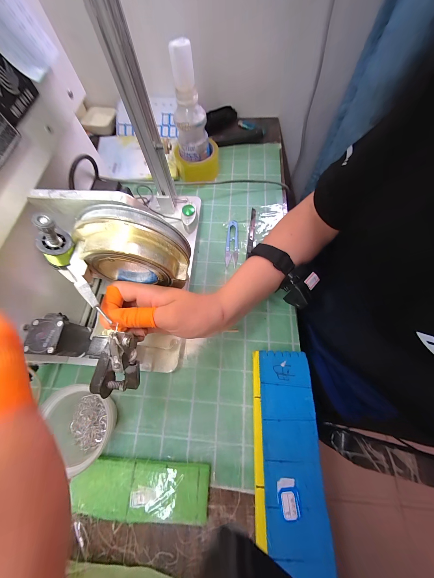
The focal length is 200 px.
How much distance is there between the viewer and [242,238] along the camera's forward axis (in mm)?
406

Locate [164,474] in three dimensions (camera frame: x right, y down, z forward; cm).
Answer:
(-6.9, 24.4, 26.1)

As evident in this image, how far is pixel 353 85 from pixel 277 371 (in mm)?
613

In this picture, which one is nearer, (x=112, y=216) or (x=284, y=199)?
(x=112, y=216)

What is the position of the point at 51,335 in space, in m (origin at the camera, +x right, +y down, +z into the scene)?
(-0.197, 0.055, 0.236)

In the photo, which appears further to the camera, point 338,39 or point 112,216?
point 338,39

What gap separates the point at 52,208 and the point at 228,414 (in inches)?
13.06

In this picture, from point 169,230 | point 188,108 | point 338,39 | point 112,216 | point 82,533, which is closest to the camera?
point 112,216

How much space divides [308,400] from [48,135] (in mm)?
454

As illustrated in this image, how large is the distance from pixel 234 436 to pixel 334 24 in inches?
29.48

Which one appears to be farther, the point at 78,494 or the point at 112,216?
the point at 78,494

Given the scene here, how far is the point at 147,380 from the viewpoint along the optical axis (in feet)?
1.026

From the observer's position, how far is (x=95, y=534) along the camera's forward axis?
0.252 meters

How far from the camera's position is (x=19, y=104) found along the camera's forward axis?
0.189 m

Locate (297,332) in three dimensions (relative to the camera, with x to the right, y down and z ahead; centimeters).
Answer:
(13.4, 7.3, 33.2)

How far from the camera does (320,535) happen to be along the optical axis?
221 mm

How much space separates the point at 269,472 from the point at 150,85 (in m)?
1.127

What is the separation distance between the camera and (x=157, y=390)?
12.14 inches

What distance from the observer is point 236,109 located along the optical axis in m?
0.530

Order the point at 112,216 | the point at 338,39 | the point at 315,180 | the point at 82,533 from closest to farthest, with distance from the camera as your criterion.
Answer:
the point at 112,216
the point at 82,533
the point at 338,39
the point at 315,180

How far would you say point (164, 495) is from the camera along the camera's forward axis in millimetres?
252

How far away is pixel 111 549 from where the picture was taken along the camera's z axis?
243mm

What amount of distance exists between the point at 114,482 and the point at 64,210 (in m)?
0.335
